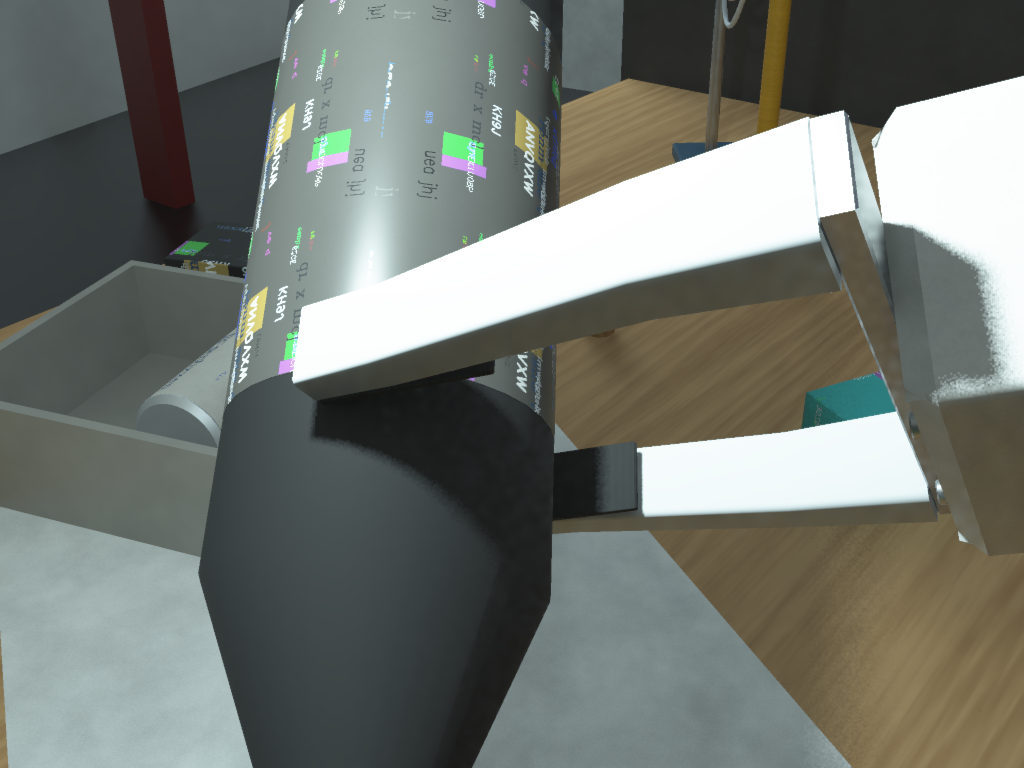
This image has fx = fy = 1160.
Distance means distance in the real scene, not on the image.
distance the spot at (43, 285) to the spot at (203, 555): 256 cm.
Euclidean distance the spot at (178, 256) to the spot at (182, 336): 6 cm.
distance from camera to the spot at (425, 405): 23 cm.
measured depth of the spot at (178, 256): 86 cm.
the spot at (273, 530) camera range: 22 cm.
